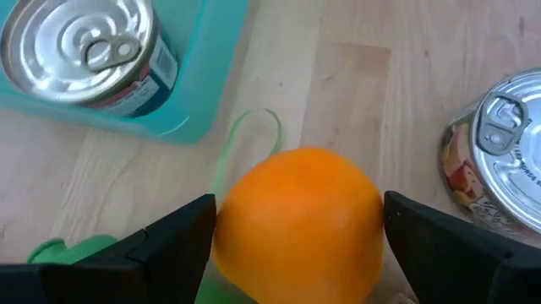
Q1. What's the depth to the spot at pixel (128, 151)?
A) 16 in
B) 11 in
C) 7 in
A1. C

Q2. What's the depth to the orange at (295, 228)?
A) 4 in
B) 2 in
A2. A

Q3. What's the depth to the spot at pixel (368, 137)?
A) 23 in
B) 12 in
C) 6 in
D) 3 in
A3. C

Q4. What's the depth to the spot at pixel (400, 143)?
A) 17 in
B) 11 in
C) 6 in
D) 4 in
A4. C

